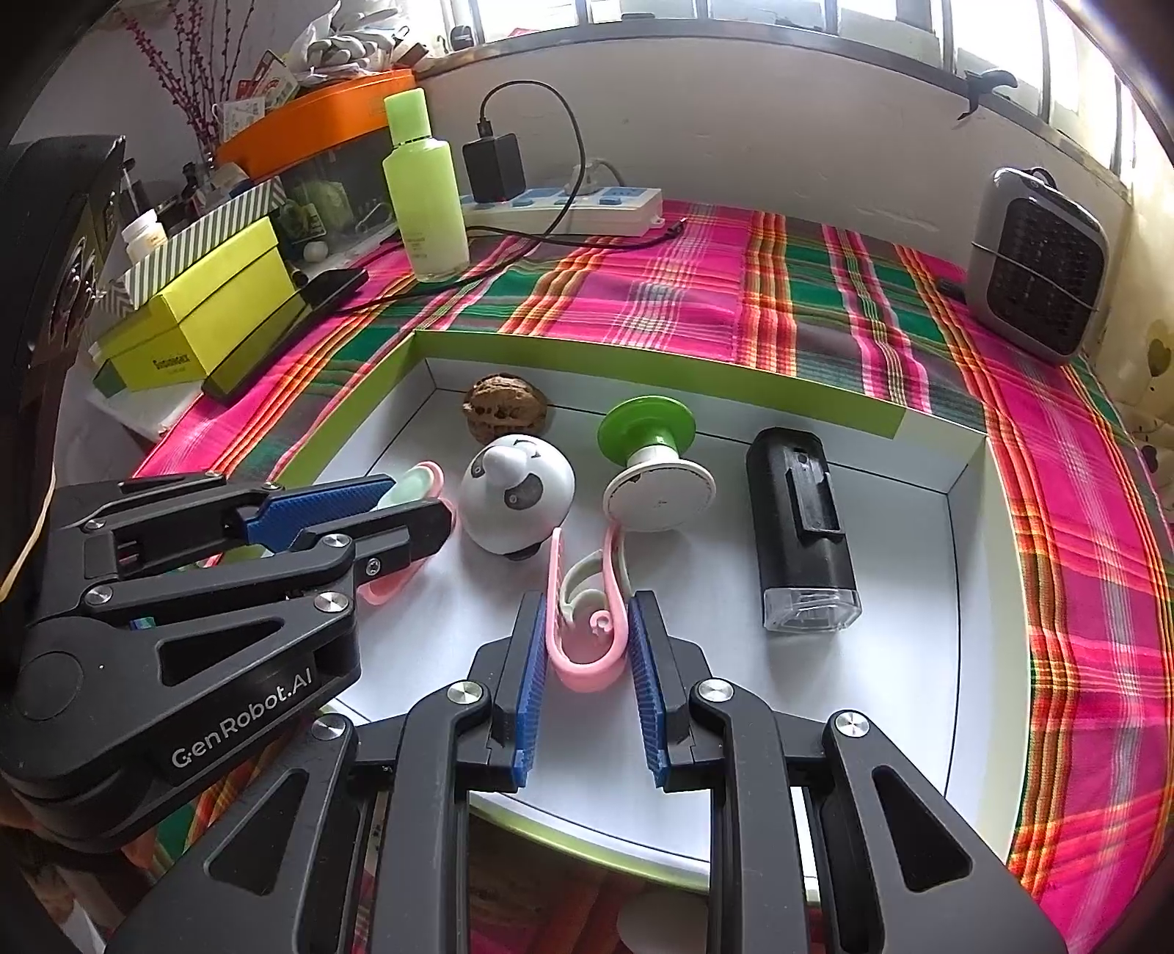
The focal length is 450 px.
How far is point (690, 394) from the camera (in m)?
0.16
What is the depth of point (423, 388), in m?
0.20
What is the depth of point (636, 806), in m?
0.10
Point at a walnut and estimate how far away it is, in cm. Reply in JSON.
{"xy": [499, 405], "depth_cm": 15.9}
